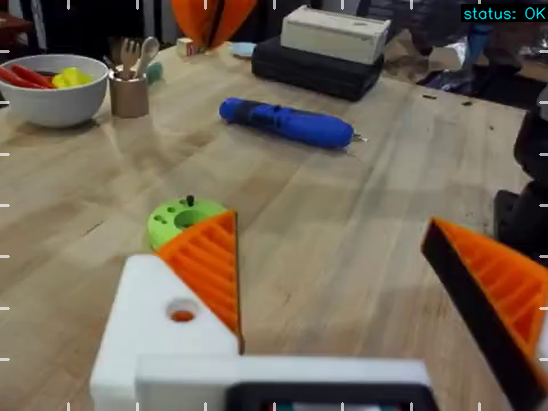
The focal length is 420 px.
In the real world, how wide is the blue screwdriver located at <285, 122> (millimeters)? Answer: 47
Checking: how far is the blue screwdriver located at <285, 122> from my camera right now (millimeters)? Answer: 610
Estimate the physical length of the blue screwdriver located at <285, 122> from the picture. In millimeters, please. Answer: 205
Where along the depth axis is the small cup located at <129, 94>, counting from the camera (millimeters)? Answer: 628
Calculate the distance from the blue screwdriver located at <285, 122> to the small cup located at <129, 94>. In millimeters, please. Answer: 240
